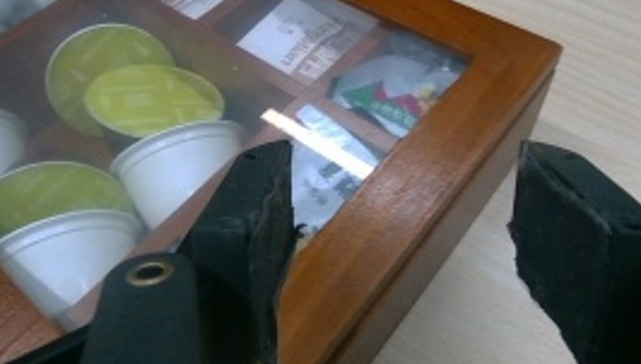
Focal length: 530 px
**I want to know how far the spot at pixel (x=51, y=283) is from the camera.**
16.1 centimeters.

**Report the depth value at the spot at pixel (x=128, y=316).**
6.2 centimeters.

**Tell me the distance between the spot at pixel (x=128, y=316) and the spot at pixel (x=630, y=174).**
22.3 centimeters.

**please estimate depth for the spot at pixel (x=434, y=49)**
19.7 centimeters.

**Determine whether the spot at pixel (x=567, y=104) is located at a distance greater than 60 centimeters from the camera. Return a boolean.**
False

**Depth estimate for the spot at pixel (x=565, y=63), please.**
25.7 centimeters.

